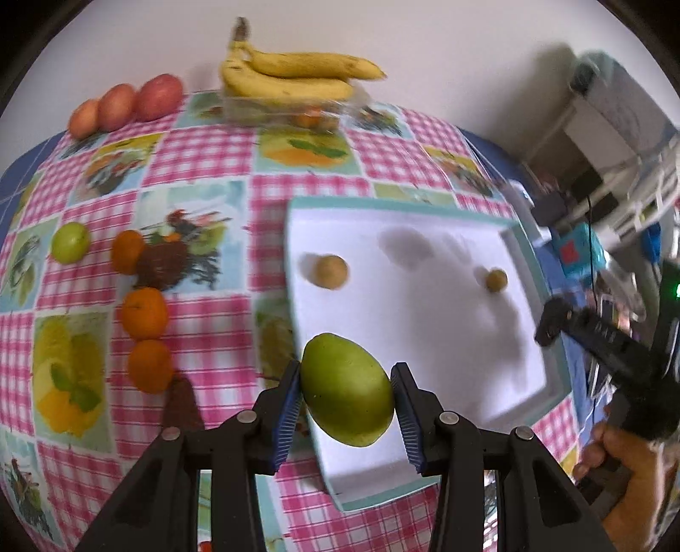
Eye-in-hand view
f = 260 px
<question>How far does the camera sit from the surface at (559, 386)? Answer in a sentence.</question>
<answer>Its depth is about 22.3 cm.</answer>
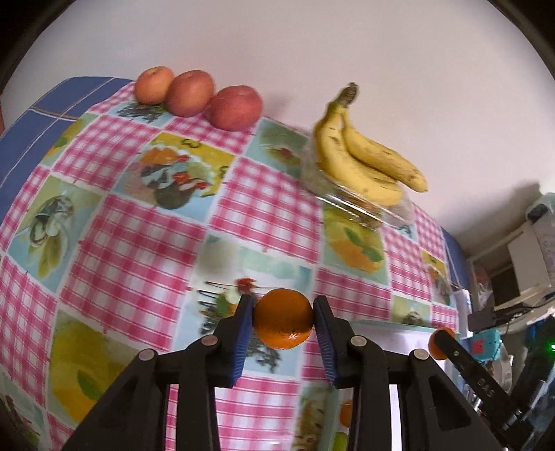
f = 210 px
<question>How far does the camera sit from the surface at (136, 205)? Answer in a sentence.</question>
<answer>Its depth is about 17.6 cm.</answer>
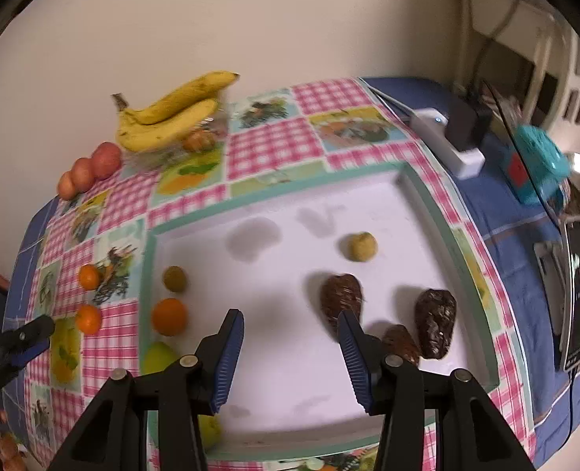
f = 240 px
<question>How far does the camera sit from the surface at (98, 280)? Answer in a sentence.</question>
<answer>Its depth is about 24.9 cm.</answer>
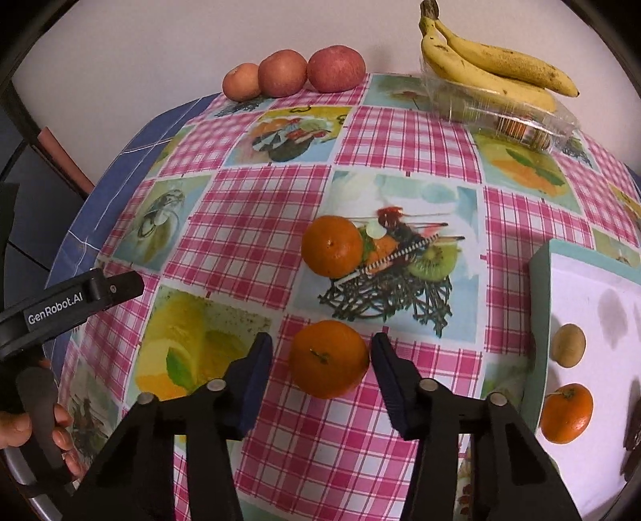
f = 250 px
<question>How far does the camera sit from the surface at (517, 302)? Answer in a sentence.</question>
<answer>Its depth is about 11.8 cm.</answer>
